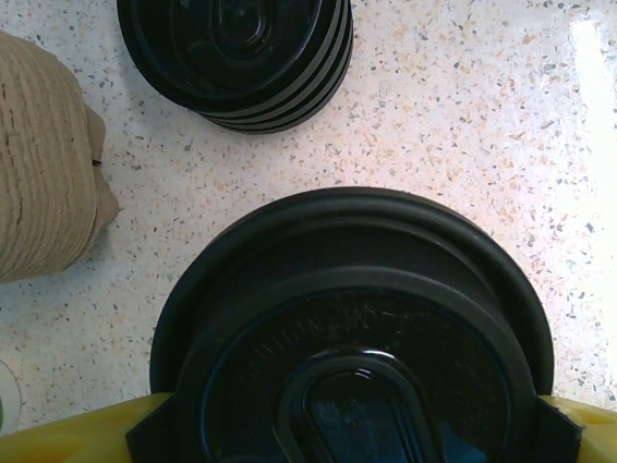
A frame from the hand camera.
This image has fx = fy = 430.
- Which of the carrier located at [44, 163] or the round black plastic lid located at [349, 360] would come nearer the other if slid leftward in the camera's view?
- The round black plastic lid
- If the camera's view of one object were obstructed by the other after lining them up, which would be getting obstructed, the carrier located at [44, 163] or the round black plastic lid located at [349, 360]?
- The carrier
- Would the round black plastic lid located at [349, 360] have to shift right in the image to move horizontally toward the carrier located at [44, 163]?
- No
